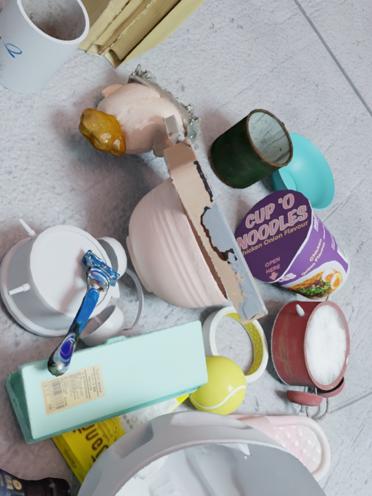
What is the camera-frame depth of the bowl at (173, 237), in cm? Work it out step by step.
Edges: (158, 185), (216, 306)
Physical size across the line of sight ≈ 14.7 cm
Size in the image = sqrt((216 - 158)^2 + (306 - 185)^2) = 134 px
Focal length ≈ 630 px
Depth = focal length * physical size / size in the image = 630 * 14.7 / 134 = 69.1 cm
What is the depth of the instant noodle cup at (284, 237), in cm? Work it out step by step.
Edges: (259, 200), (325, 297)
Physical size across the line of sight ≈ 15.3 cm
Size in the image = sqrt((325 - 259)^2 + (297 - 200)^2) = 117 px
Depth = focal length * physical size / size in the image = 630 * 15.3 / 117 = 82.4 cm
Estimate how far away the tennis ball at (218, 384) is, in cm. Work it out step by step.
Edges: (228, 358), (204, 411)
Physical size across the line of sight ≈ 6.4 cm
Size in the image = sqrt((228 - 204)^2 + (411 - 358)^2) = 58 px
Depth = focal length * physical size / size in the image = 630 * 6.4 / 58 = 69.5 cm
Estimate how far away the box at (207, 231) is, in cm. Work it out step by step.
Edges: (163, 119), (253, 320)
Physical size across the line of sight ≈ 24.6 cm
Size in the image = sqrt((253 - 163)^2 + (320 - 119)^2) = 220 px
Depth = focal length * physical size / size in the image = 630 * 24.6 / 220 = 70.4 cm
